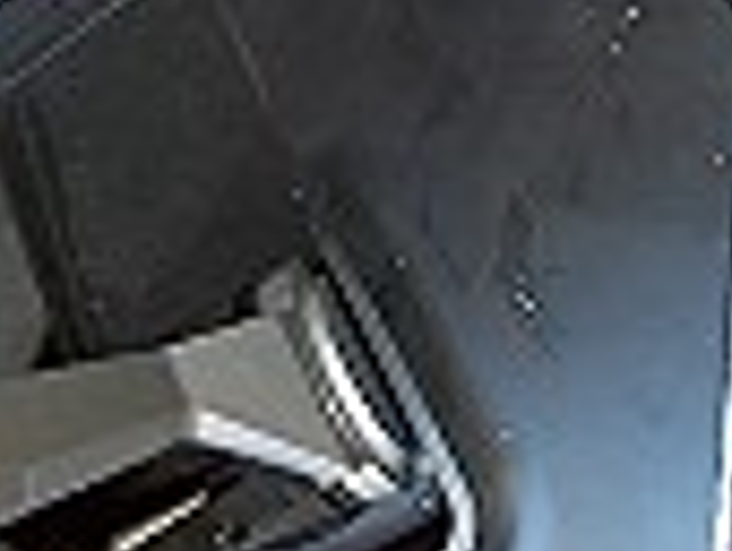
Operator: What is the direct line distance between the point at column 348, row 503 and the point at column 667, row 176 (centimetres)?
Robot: 21.3 cm.
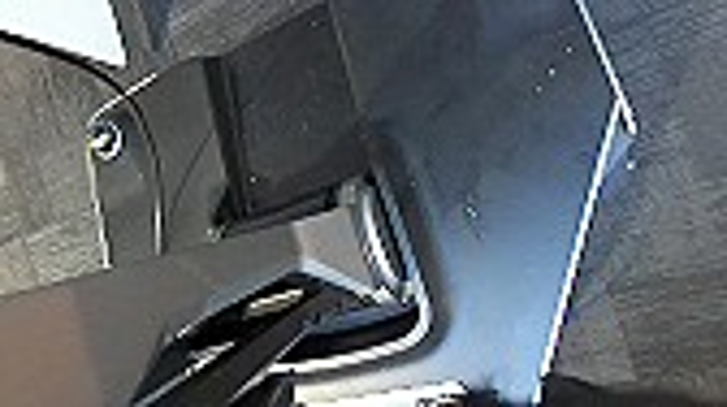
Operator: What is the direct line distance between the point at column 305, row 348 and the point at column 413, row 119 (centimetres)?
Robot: 27.8 cm.
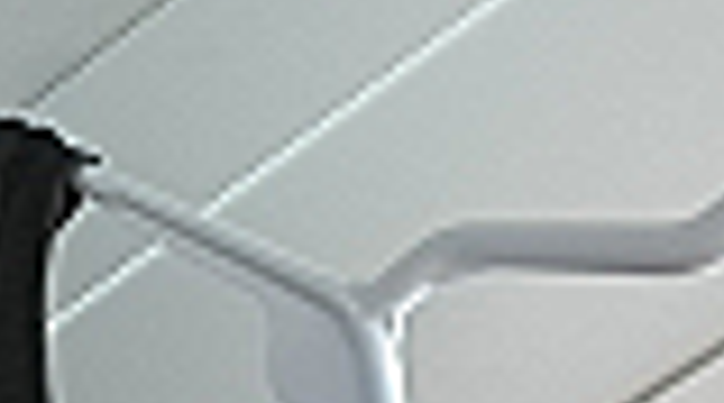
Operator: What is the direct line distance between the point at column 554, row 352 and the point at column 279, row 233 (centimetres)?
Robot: 13.1 cm.
